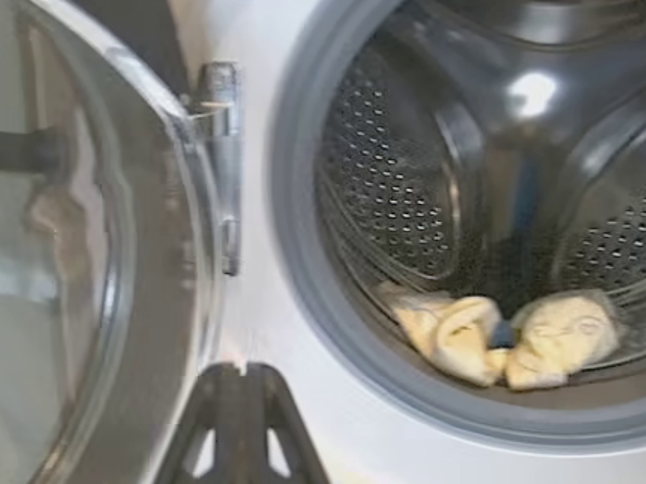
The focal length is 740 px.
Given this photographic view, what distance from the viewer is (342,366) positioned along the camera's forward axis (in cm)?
50.0

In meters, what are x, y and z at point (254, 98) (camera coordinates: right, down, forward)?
(-0.041, -0.085, 0.442)

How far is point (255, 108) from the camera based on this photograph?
444mm

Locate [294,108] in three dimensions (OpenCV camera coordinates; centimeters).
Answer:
(-1.7, -7.7, 43.8)

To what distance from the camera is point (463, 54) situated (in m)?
0.69

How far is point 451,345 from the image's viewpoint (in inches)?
20.58

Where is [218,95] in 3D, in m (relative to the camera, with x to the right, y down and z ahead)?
(-0.063, -0.087, 0.440)

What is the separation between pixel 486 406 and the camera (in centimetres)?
49.5

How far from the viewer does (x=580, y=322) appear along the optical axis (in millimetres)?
527

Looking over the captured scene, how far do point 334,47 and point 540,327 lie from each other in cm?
25.2

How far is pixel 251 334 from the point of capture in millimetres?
505

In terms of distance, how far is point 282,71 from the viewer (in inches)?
17.00

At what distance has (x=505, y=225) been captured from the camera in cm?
71.4
